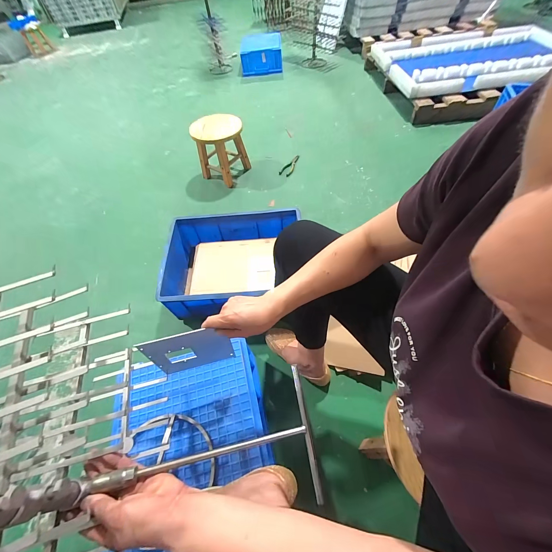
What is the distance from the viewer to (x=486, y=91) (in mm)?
1595

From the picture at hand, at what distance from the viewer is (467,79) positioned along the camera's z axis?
1.664 metres

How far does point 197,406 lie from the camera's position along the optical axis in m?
0.630

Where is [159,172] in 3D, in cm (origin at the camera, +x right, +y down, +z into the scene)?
(-75.8, -67.6, 166.3)

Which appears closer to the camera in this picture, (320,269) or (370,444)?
(320,269)

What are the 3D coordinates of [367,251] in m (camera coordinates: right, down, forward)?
(0.151, -0.040, 0.422)

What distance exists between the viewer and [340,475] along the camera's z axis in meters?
0.670

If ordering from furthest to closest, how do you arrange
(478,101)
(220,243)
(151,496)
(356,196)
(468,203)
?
1. (478,101)
2. (356,196)
3. (220,243)
4. (151,496)
5. (468,203)

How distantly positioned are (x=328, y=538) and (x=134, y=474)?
0.808ft

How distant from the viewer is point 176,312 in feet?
2.901

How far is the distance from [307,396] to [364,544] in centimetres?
52.7

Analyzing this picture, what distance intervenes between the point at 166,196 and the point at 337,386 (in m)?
1.224

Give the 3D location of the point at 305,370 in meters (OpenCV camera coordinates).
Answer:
(0.088, 0.278, 0.749)

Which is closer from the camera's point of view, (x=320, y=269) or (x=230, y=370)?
(x=320, y=269)

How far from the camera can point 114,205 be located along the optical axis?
1.503 meters

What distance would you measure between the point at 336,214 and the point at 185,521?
1.204m

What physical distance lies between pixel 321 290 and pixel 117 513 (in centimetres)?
38.9

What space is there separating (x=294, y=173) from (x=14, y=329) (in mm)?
1412

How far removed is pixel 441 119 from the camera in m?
1.633

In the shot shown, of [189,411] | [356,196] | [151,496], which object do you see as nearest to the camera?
[151,496]

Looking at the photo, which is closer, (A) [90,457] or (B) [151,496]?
(B) [151,496]

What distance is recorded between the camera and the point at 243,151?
1416mm

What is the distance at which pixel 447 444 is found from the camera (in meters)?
0.203
